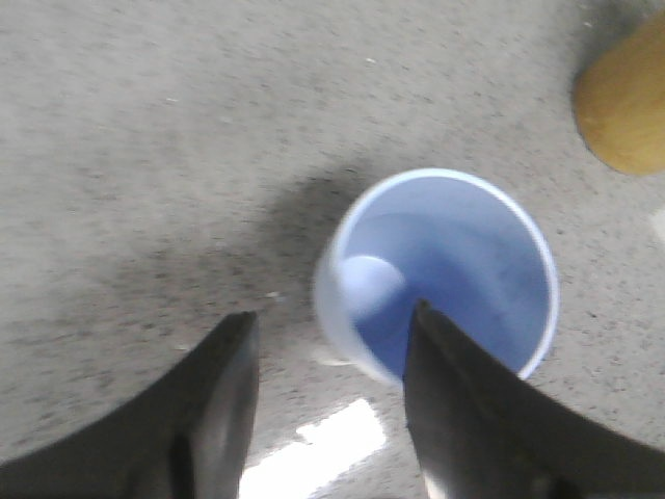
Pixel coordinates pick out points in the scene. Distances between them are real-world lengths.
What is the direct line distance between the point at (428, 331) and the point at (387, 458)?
17.9 centimeters
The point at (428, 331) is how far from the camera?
10.4 centimeters
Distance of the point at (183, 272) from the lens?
25.3 centimeters
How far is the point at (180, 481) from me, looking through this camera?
6.9 centimeters
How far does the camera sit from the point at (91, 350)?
23.8 centimeters
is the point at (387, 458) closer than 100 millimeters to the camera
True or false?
false
